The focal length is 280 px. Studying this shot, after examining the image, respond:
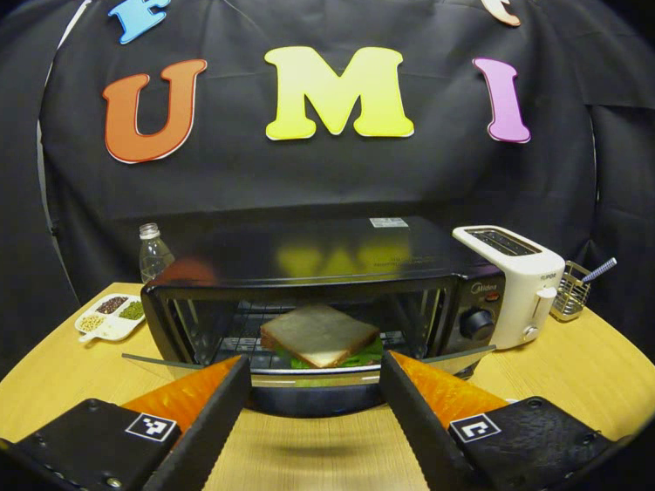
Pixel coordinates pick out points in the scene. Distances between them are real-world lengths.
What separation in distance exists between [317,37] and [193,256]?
2.001ft

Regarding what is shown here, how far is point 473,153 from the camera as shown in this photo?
551 millimetres

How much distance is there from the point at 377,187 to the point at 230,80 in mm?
422

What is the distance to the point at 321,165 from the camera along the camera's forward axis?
537mm

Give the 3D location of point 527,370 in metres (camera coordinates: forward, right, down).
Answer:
(0.264, 0.268, 0.188)

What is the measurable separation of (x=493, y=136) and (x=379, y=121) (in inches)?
11.45

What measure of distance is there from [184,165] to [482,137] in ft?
2.22

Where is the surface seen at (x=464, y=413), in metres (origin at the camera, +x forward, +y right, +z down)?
(0.076, 0.051, 0.071)

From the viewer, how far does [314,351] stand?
9.91 inches

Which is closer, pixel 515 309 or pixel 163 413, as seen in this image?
pixel 163 413

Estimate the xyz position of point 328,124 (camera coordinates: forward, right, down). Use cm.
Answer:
(52.3, 0.3, -28.3)

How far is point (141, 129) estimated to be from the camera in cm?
47.8

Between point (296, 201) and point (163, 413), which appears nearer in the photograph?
point (163, 413)

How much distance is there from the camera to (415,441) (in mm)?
80

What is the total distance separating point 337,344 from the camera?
260mm

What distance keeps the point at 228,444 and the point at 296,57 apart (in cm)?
75.8

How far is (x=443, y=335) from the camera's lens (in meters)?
0.22

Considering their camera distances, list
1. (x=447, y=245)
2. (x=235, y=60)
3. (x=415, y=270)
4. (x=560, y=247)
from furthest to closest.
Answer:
1. (x=560, y=247)
2. (x=235, y=60)
3. (x=447, y=245)
4. (x=415, y=270)

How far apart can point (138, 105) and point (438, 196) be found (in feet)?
2.43

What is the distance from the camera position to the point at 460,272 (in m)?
0.20

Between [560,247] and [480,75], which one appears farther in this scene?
[560,247]

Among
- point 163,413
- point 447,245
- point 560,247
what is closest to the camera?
point 163,413

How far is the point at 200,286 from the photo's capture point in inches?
7.72
